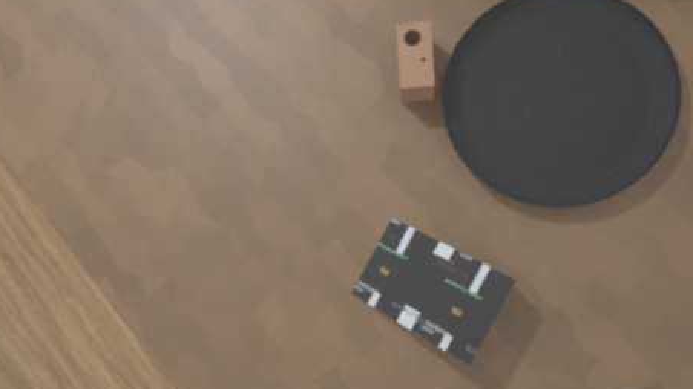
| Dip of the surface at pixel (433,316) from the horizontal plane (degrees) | 17 |
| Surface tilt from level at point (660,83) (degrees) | 20 |
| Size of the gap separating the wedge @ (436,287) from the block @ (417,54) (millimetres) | 122 |
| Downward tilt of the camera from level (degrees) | 78 |
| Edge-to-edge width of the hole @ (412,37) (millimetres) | 17 |
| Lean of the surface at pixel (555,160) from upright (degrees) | 90 |
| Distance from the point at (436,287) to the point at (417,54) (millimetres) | 227 |
